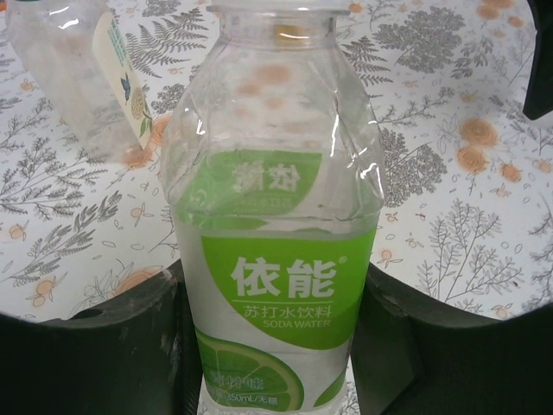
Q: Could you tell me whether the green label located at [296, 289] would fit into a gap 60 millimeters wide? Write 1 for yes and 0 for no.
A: 1
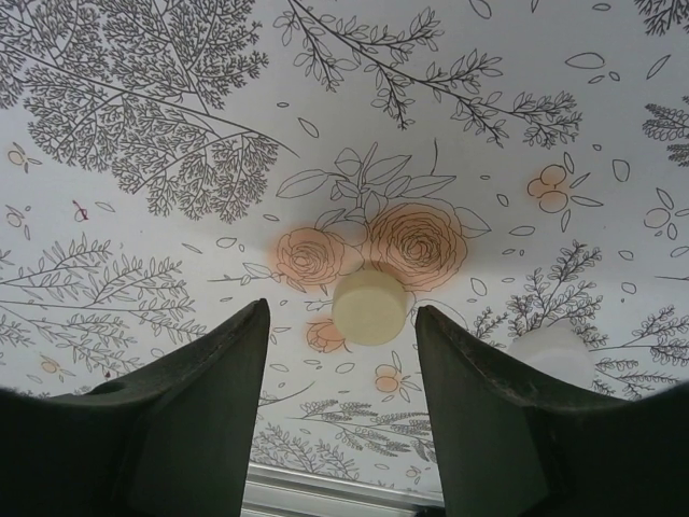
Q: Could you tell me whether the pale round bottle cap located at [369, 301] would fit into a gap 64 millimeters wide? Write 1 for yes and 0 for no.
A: 1
